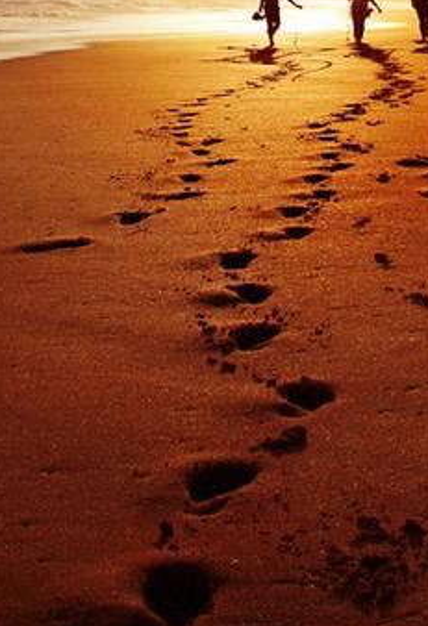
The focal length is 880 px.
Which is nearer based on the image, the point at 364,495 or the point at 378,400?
the point at 364,495

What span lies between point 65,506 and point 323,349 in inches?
48.0

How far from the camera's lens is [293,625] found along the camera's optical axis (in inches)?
80.1

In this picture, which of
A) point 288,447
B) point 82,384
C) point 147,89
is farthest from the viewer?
point 147,89

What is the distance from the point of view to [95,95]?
37.4ft

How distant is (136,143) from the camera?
776 cm

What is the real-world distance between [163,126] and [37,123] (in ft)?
4.38

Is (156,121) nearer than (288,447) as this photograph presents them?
No

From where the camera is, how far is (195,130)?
8431 millimetres

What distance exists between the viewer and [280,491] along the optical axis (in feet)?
8.29

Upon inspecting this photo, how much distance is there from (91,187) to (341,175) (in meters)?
1.75

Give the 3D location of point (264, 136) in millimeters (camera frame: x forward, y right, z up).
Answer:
(7905, 448, 1609)

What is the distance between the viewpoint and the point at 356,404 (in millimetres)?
2952

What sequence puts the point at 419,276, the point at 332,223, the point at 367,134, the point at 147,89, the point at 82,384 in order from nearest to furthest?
the point at 82,384 → the point at 419,276 → the point at 332,223 → the point at 367,134 → the point at 147,89

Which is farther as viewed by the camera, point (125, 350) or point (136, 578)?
point (125, 350)

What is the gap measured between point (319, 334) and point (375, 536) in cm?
131

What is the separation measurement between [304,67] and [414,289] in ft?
38.4

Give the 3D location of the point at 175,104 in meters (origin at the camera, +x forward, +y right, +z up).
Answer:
(10.45, -0.47, 2.49)

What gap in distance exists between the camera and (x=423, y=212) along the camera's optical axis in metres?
5.12

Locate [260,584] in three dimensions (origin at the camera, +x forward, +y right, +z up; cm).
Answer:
(218, 12, -63)

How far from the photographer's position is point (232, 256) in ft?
14.7

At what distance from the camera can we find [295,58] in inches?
667

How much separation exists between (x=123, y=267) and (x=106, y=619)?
97.6 inches
